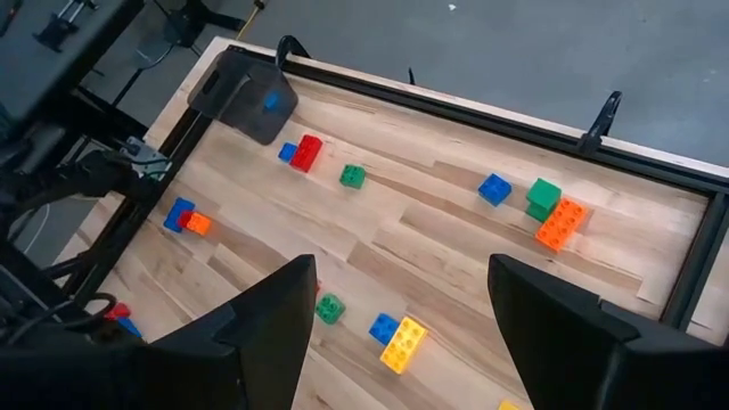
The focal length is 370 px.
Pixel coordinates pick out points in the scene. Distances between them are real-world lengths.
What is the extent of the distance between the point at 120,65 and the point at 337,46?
6.218ft

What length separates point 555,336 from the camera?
75mm

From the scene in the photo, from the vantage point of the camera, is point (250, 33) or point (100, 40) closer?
point (100, 40)

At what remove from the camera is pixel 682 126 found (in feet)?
4.09

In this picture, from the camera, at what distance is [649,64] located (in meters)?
1.37

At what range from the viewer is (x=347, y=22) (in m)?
2.07

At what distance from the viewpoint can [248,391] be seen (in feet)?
0.20

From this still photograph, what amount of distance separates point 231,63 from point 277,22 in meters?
1.76

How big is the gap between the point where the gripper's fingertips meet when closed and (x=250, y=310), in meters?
0.05

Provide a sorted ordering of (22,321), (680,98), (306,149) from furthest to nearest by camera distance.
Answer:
(680,98), (306,149), (22,321)

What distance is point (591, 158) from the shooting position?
0.48 metres

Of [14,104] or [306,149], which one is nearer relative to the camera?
[306,149]

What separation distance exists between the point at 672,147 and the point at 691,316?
113.0 centimetres

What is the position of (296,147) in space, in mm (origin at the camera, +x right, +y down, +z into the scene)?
(-135, -106, 669)

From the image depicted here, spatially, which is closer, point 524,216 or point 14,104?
point 524,216

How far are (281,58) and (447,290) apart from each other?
573 mm

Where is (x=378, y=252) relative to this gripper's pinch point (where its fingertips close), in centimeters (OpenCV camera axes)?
(0.0, 5.0, 44.7)

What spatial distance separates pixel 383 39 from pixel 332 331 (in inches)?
68.82

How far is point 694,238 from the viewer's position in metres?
0.42

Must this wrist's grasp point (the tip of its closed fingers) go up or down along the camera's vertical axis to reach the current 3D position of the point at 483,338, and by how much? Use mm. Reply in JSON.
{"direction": "down", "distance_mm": 147}

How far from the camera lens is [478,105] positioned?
0.58m

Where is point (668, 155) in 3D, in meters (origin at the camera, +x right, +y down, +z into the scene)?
(0.365, -0.063, 0.453)

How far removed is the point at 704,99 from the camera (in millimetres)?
1255

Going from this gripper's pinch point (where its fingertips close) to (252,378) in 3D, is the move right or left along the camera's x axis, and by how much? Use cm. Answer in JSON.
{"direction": "left", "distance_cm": 3.1}

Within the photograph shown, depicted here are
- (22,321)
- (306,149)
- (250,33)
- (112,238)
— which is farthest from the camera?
(250,33)

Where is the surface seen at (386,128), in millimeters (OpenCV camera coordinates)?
(25, -134, 633)

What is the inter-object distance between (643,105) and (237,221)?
56.60 inches
